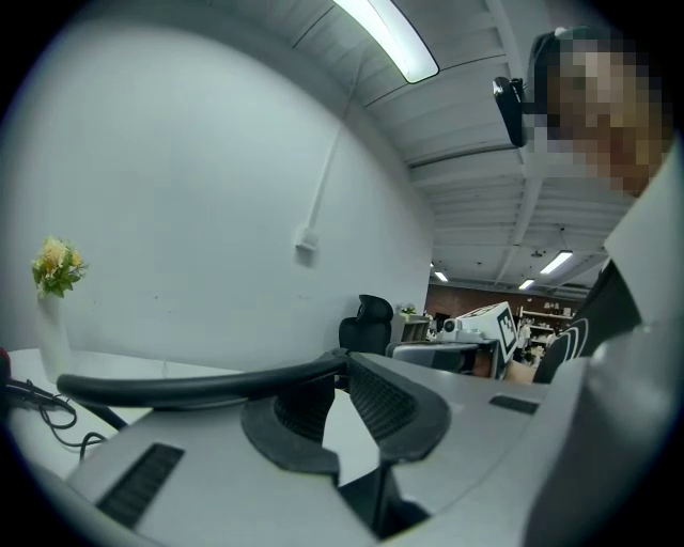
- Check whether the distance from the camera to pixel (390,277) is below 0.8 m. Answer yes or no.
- no
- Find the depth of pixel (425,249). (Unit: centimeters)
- approx. 191.2 cm
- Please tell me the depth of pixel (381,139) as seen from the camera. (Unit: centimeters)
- approx. 112.2 cm
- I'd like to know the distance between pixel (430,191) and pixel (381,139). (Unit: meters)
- approx. 1.070 m
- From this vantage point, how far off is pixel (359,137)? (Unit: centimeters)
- approx. 94.3 cm
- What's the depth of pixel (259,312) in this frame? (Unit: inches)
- approx. 24.2 in
